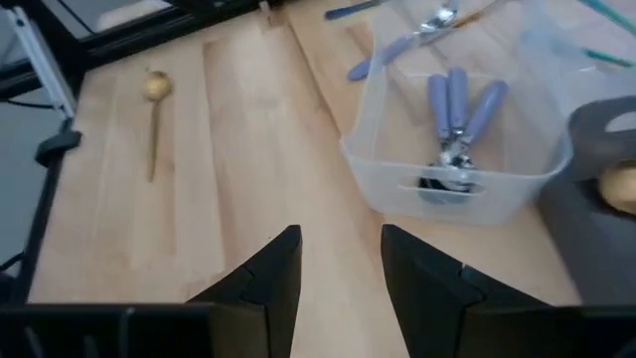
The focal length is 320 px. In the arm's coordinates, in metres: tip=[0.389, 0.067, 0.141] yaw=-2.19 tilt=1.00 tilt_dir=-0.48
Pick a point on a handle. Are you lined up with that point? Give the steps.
Handle: pixel (493, 93)
Going straight down, the gripper lands at: (376, 327)
Gap right in the image ≈ 0.136 m
Gap up in the image ≈ 0.201 m
Image right, in the arm's axes = (cos(yaw), sin(yaw)) = (cos(-2.19), sin(-2.19)) = (-0.580, -0.814)
Image up, in the arm's axes = (-sin(yaw), cos(yaw)) = (0.814, -0.580)
Move = gap right × image right + gap up × image up = 0.136 × (-0.580, -0.814) + 0.201 × (0.814, -0.580) = (0.085, -0.227) m
Target = tip + move = (0.389, 0.067) + (0.085, -0.227) = (0.474, -0.160) m
Distance to move = √(0.085² + (-0.227)²) = 0.242 m
Lined up (within 0.02 m)? 0.242 ≥ 0.02, so no
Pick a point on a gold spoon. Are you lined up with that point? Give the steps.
Gold spoon: pixel (617, 180)
Going straight down, the gripper lands at: (376, 327)
Gap right in the image ≈ 0.189 m
Gap up in the image ≈ 0.090 m
Image right, in the arm's axes = (cos(yaw), sin(yaw)) = (cos(-2.19), sin(-2.19)) = (-0.580, -0.814)
Image up, in the arm's axes = (-sin(yaw), cos(yaw)) = (0.814, -0.580)
Move = gap right × image right + gap up × image up = 0.189 × (-0.580, -0.814) + 0.090 × (0.814, -0.580) = (-0.036, -0.206) m
Target = tip + move = (0.389, 0.067) + (-0.036, -0.206) = (0.353, -0.139) m
Distance to move = √((-0.036)² + (-0.206)²) = 0.209 m
Lined up (within 0.02 m)? 0.209 ≥ 0.02, so no
